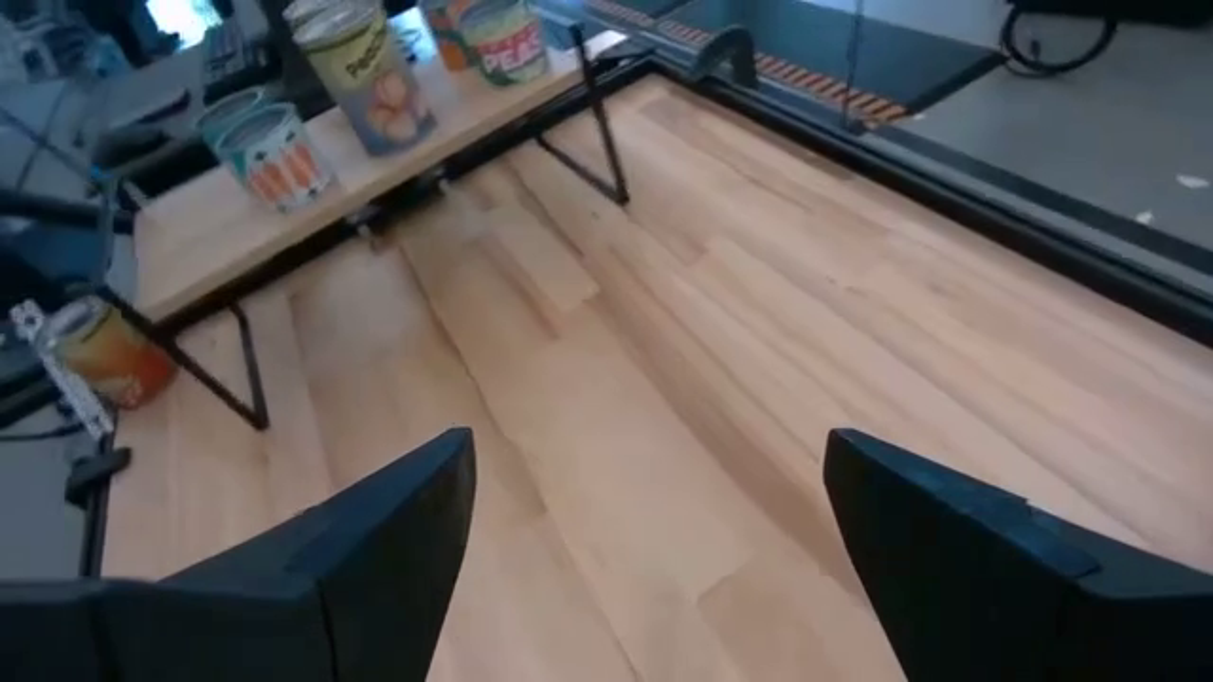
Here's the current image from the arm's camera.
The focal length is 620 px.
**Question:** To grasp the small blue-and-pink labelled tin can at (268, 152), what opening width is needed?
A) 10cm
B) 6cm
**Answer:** B) 6cm

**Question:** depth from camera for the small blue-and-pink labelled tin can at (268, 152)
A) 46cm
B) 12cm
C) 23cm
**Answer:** A) 46cm

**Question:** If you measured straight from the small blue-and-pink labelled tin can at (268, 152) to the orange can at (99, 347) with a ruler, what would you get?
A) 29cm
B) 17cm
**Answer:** A) 29cm

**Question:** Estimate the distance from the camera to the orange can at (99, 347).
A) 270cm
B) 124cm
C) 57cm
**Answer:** C) 57cm

